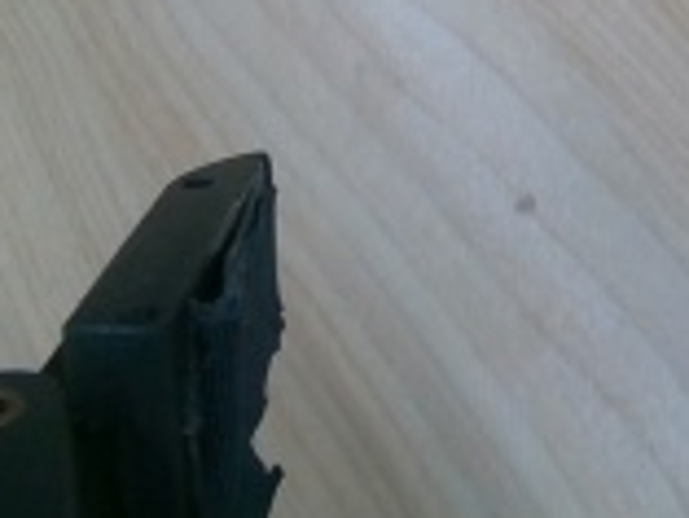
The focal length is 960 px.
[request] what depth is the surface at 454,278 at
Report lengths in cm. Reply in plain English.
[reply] The surface at 454,278 appears at a camera distance of 17.6 centimeters.
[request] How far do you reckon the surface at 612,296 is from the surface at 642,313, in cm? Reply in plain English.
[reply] Going straight from the surface at 612,296 to the surface at 642,313 covers 0.7 centimeters.
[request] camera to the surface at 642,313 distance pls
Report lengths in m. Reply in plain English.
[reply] The z-distance from the camera to the surface at 642,313 is 0.178 meters.
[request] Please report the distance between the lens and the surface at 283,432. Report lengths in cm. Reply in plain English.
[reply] The surface at 283,432 appears at a camera distance of 16.6 centimeters.
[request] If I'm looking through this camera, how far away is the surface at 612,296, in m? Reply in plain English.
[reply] Relative to the camera, the surface at 612,296 sits at a depth of 0.179 meters.
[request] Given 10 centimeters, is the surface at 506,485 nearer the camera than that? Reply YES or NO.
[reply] NO
